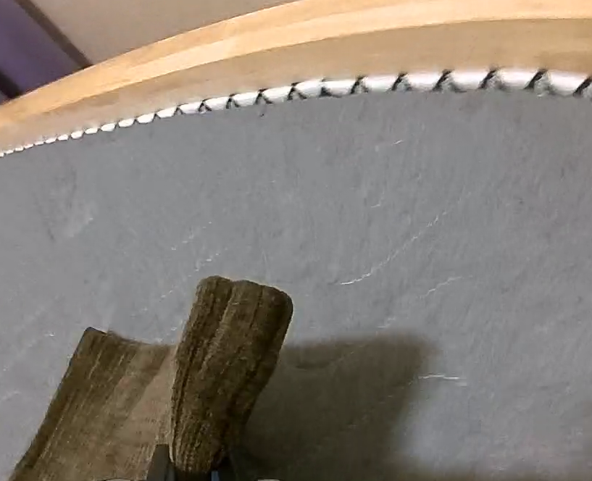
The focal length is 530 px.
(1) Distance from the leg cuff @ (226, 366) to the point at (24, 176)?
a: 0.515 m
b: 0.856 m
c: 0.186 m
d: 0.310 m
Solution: a
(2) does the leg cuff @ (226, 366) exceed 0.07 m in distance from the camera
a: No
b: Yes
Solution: b
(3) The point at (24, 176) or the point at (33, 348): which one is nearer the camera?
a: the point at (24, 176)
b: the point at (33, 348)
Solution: b
